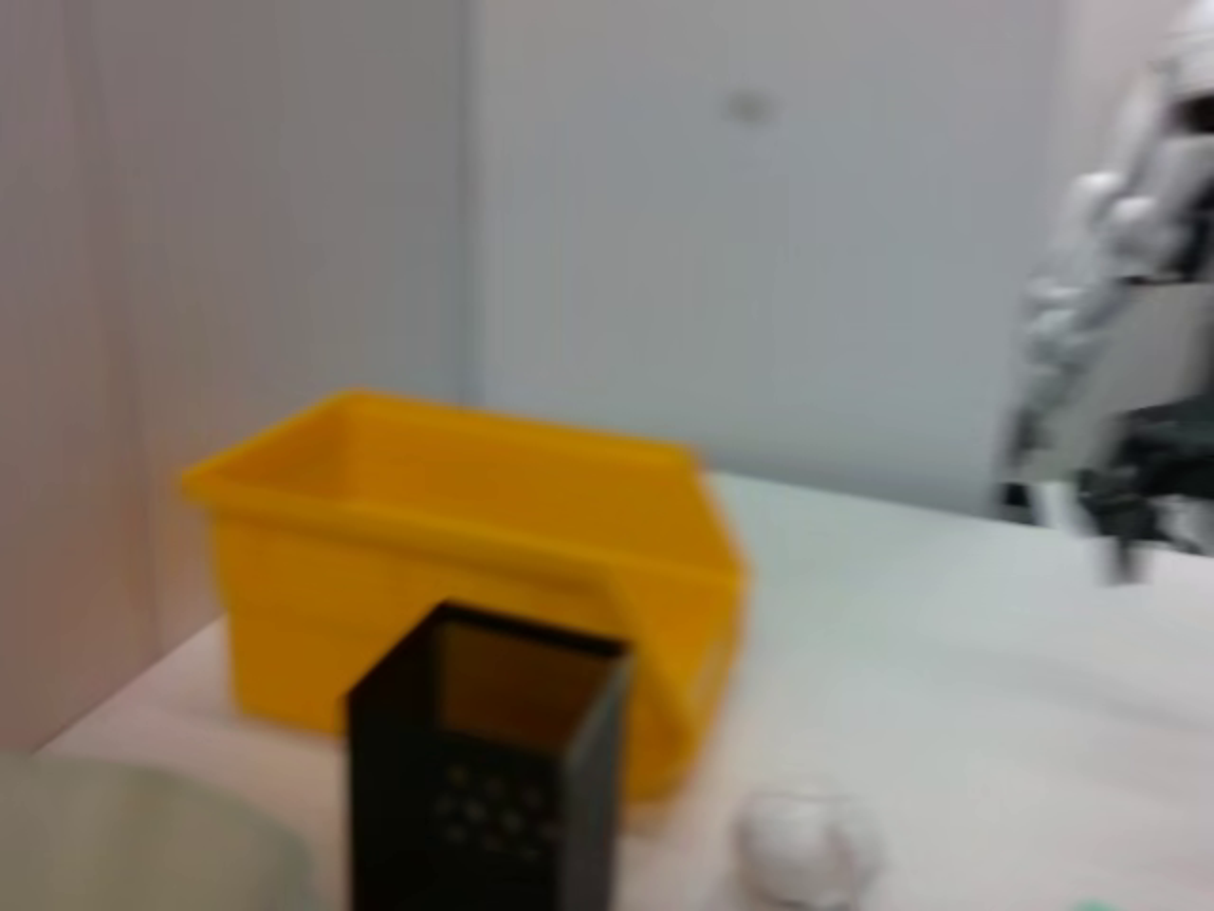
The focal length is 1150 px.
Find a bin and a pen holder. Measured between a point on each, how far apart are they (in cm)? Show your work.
Bin: at (393, 541), depth ≈ 45.4 cm
Pen holder: at (437, 760), depth ≈ 34.1 cm
Offset in the image plane ≈ 6.5 cm
Depth offset = 45.4 - 34.1 = 11.3 cm
Distance = sqrt(offset in the image plane^2 + depth offset^2) = sqrt(6.5^2 + 11.3^2) = 13.0 cm
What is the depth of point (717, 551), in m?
0.556
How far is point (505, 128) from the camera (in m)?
0.845
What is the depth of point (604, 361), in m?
0.890
